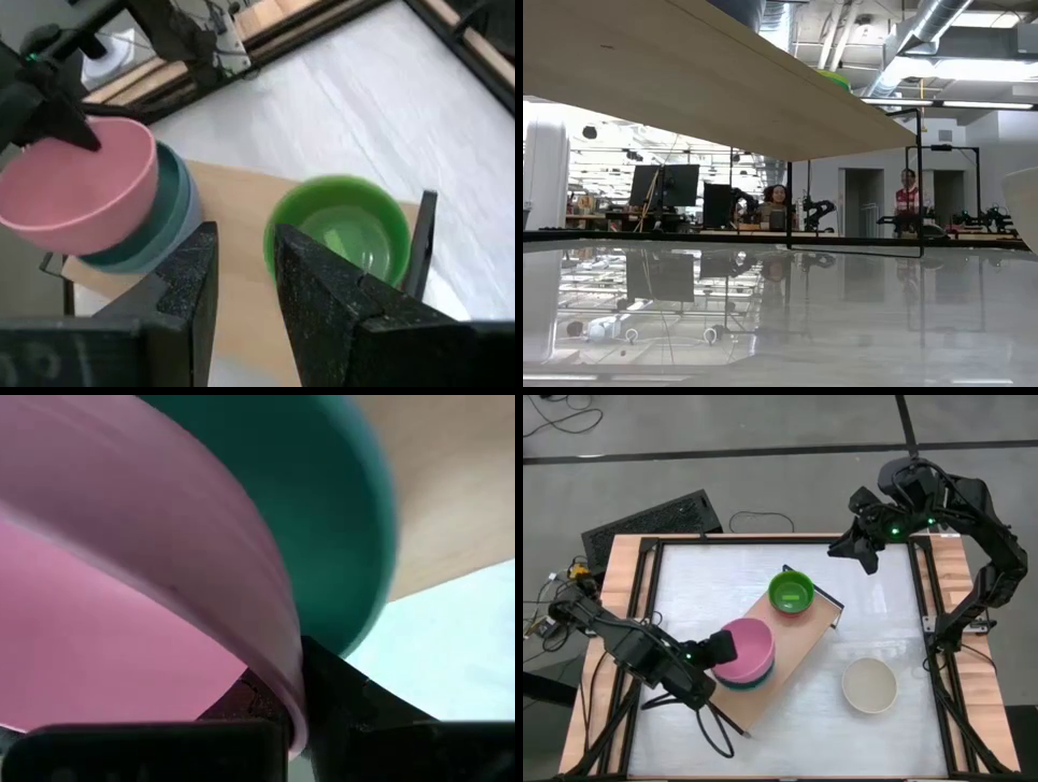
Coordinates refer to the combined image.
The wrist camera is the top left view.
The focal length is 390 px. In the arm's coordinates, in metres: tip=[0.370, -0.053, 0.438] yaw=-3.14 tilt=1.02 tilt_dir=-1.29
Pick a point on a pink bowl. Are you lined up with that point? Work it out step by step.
Pink bowl: pixel (72, 185)
Where the gripper would land if lowered vertically: (377, 385)
Error right in the image: about -0.241 m
Error up in the image: about 0.168 m
Image right, in the arm's axes = (cos(yaw), sin(yaw)) = (cos(-3.14), sin(-3.14)) = (-1.000, -0.002)
Image up, in the arm's axes = (-sin(yaw), cos(yaw)) = (0.002, -1.000)
Move = error right * image right + error up * image up = -0.241 * (-1.000, -0.002) + 0.168 * (0.002, -1.000) = (0.241, -0.168) m
Target = tip + move = (0.370, -0.053) + (0.241, -0.168) = (0.611, -0.221) m
Length of the move = sqrt(0.241^2 + (-0.168)^2) = 0.294 m
Lined up (within 0.02 m)? 0.294 >= 0.02, so no
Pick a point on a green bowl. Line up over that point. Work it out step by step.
Green bowl: pixel (339, 229)
Where the gripper would land if lowered vertically: (377, 385)
Error right in the image: about 0.005 m, ignoring height (the point only appears left of the landing spot because of the viewpoint)
Error up in the image: about 0.113 m
Image right, in the arm's axes = (cos(yaw), sin(yaw)) = (cos(-3.14), sin(-3.14)) = (-1.000, -0.002)
Image up, in the arm's axes = (-sin(yaw), cos(yaw)) = (0.002, -1.000)
Move = error right * image right + error up * image up = 0.005 * (-1.000, -0.002) + 0.113 * (0.002, -1.000) = (-0.005, -0.113) m
Target = tip + move = (0.370, -0.053) + (-0.005, -0.113) = (0.365, -0.166) m
Length of the move = sqrt((-0.005)^2 + (-0.113)^2) = 0.113 m
Lined up already (within 0.02 m)? 0.113 >= 0.02, so no
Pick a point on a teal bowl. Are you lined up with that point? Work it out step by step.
Teal bowl: pixel (165, 209)
Where the gripper would land if lowered vertically: (377, 385)
Error right in the image: about -0.150 m
Error up in the image: about 0.140 m
Image right, in the arm's axes = (cos(yaw), sin(yaw)) = (cos(-3.14), sin(-3.14)) = (-1.000, -0.002)
Image up, in the arm's axes = (-sin(yaw), cos(yaw)) = (0.002, -1.000)
Move = error right * image right + error up * image up = -0.150 * (-1.000, -0.002) + 0.140 * (0.002, -1.000) = (0.150, -0.140) m
Target = tip + move = (0.370, -0.053) + (0.150, -0.140) = (0.520, -0.193) m
Length of the move = sqrt(0.150^2 + (-0.140)^2) = 0.205 m
Lined up (within 0.02 m)? 0.205 >= 0.02, so no
